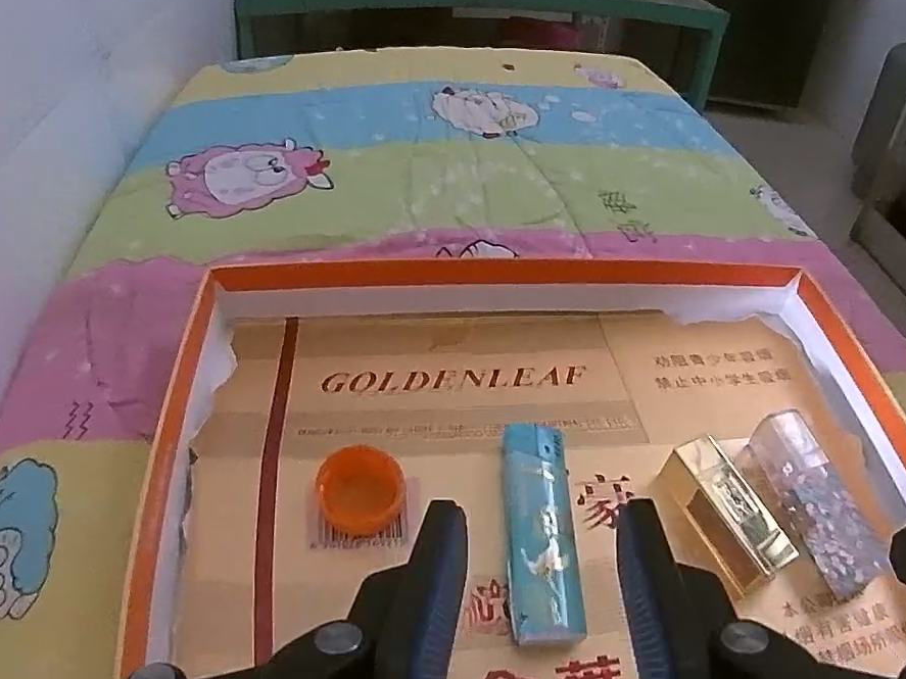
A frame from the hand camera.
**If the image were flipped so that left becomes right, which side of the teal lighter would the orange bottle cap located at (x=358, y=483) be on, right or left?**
right

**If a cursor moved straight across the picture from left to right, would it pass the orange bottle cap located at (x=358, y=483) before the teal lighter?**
yes

